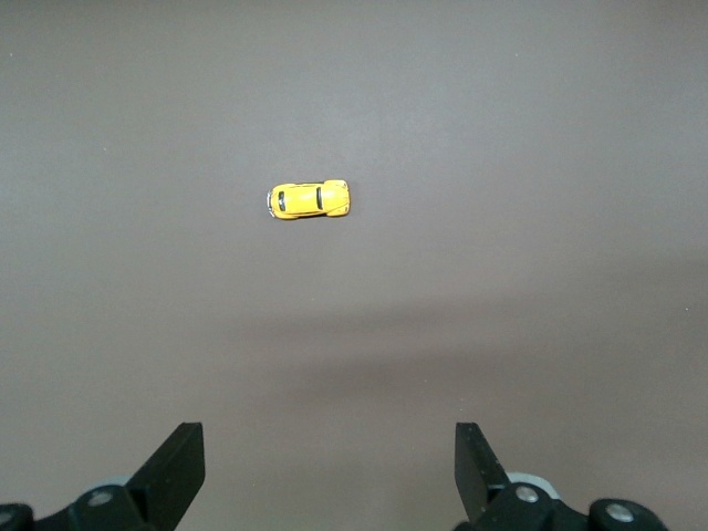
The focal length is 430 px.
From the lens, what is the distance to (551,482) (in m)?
0.64

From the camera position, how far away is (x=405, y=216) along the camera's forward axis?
0.59 m

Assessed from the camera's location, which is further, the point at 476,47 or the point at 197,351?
the point at 197,351

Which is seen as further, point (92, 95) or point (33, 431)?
point (33, 431)

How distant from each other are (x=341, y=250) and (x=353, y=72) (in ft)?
0.77

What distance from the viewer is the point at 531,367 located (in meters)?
0.61

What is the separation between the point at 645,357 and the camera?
608mm

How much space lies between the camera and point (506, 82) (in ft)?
1.83

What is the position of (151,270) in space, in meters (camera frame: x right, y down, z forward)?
(-0.293, 0.000, 0.606)

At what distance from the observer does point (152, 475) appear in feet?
0.39

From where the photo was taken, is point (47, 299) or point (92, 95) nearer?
point (92, 95)

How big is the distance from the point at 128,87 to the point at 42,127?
0.437ft

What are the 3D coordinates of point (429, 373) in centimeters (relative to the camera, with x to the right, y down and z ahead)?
(10.4, 14.9, 61.9)

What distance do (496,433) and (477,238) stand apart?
290mm

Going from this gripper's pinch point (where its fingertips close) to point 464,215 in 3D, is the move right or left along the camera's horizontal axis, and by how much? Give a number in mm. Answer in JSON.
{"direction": "right", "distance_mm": 156}

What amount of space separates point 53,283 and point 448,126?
598mm

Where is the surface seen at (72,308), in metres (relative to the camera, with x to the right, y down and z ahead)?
(-0.413, 0.055, 0.616)

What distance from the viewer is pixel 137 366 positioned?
62.7cm

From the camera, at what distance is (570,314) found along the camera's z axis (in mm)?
602

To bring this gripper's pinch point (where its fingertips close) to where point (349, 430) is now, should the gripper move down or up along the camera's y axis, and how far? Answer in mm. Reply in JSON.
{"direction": "down", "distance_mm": 176}

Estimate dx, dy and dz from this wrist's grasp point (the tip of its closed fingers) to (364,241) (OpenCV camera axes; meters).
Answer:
(0.020, -0.102, 0.429)

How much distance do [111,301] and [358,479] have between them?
1.477 ft

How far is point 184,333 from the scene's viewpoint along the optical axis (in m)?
0.62

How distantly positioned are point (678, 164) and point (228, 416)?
0.72m

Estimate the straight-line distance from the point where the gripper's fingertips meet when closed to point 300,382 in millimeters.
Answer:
478
